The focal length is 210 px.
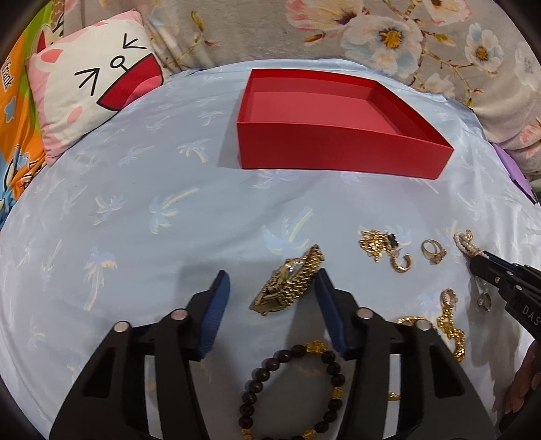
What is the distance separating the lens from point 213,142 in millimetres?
227

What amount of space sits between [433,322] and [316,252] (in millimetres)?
107

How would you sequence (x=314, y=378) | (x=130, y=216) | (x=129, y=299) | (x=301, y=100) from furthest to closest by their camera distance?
(x=301, y=100)
(x=130, y=216)
(x=129, y=299)
(x=314, y=378)

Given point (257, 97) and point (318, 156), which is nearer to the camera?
point (318, 156)

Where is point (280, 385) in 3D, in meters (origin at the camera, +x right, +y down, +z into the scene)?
(0.005, 0.091, 0.088)

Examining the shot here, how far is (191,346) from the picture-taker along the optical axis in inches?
2.43

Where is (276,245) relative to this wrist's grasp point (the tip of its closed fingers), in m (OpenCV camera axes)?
(0.004, -0.017, 0.013)

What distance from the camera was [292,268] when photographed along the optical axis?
0.122 m

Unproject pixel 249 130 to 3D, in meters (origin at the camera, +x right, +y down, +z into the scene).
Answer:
(-0.017, -0.074, 0.161)

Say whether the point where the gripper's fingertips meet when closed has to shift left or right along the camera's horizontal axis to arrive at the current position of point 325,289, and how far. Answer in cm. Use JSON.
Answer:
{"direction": "right", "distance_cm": 2.7}

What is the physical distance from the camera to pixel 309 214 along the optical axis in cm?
16.0

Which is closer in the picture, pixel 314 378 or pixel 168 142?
pixel 314 378

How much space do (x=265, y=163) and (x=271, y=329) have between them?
140mm

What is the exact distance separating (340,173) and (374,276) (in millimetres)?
107

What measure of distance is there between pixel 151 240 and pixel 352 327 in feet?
0.482

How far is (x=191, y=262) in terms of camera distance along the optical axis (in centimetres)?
13.3

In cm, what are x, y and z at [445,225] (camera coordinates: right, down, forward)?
(17.6, 0.6, 15.6)

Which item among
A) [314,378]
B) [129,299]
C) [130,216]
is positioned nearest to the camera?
[314,378]

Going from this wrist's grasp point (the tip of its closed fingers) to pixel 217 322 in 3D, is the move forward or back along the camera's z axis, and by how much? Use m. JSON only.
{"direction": "back", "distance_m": 0.042}

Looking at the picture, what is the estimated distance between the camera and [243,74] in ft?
1.218

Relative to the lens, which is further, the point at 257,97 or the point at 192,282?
the point at 257,97

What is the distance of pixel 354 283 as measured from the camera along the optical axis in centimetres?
12.6

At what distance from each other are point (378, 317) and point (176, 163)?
0.724 feet

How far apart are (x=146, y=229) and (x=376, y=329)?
0.553ft

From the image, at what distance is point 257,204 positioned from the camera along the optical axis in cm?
16.6

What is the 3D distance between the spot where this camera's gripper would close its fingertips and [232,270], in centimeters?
2.5

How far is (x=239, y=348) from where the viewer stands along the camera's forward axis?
0.101 meters
